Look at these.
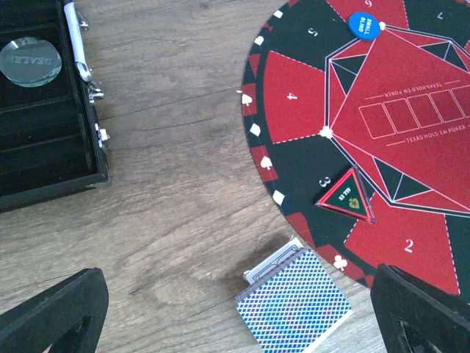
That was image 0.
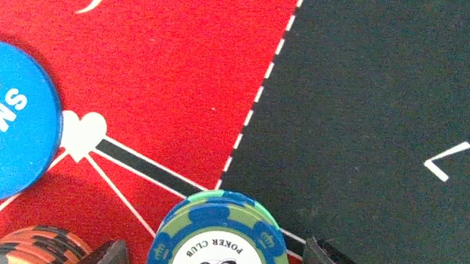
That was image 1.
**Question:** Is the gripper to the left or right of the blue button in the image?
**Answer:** Right

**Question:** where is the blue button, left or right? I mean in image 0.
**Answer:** Right

